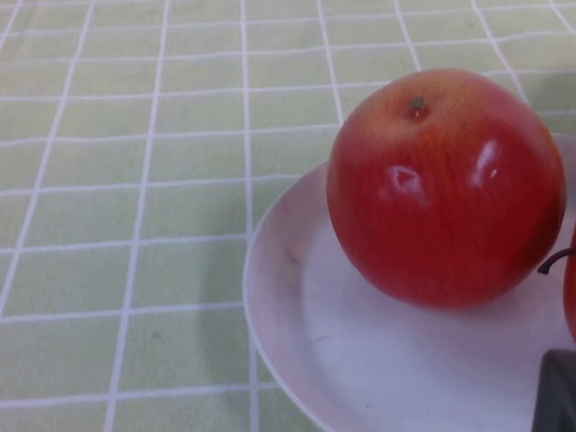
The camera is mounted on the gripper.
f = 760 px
Operator: Depth of pixel <296, 111> from the viewer? Roughly is fine. Reply in plain English.
Robot: In camera coordinates, pixel <296, 111> has a depth of 395 millimeters.
Operator: Distance of pixel <200, 171> relative to pixel <326, 29>? Roughly is fine. Reply in plain English.
Robot: Measured point to point, pixel <326, 29> and pixel <200, 171> are 152 millimeters apart.
Operator: Measure how far pixel <289, 366> and pixel <228, 324> are from each other. Roughly is fine. Reply in plain English.
Robot: The 3D distance between pixel <289, 366> and pixel <228, 324> comes to 41 millimeters.
Operator: Please report the distance between the lens and pixel <518, 356>. Roughly is fine. Reply in plain English.
Robot: Pixel <518, 356> has a depth from the camera of 261 millimeters.
Operator: What distance is pixel <326, 29> from the camera at? Roughly is fine. Reply in plain English.
Robot: Along the camera's viewing axis, pixel <326, 29> is 463 millimeters out.
Operator: So which is further, pixel <264, 226> or pixel <289, 366>? Reply in plain English.
Robot: In this photo, of pixel <264, 226> and pixel <289, 366>, the more distant one is pixel <264, 226>.
